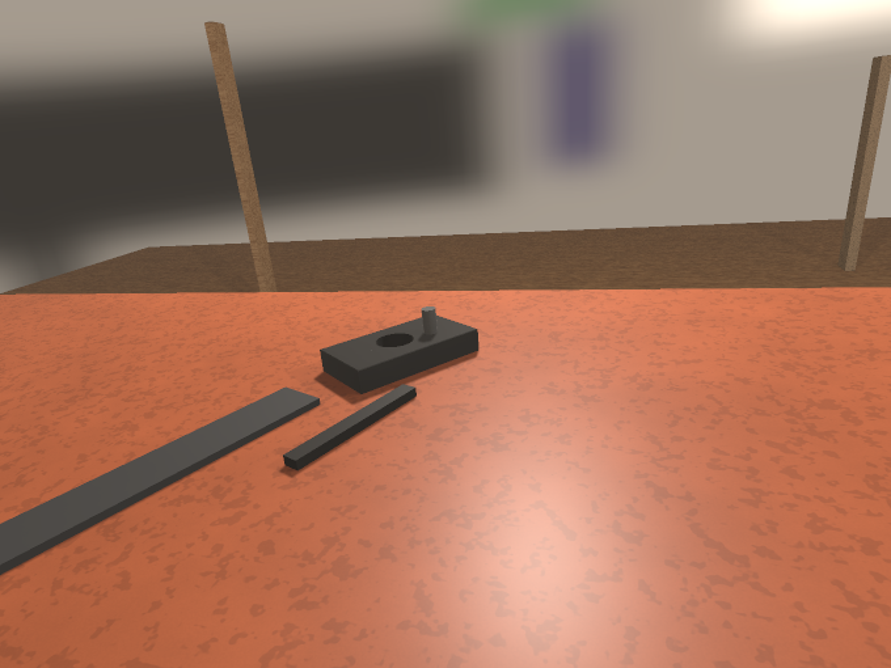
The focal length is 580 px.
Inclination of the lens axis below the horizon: 20°
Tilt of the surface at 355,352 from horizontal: 0°
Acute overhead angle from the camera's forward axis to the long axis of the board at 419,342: 54°
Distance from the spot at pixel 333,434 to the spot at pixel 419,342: 10 cm
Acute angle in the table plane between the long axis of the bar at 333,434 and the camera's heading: 39°
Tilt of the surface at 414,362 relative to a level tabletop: 90°
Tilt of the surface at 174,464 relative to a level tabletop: 1°
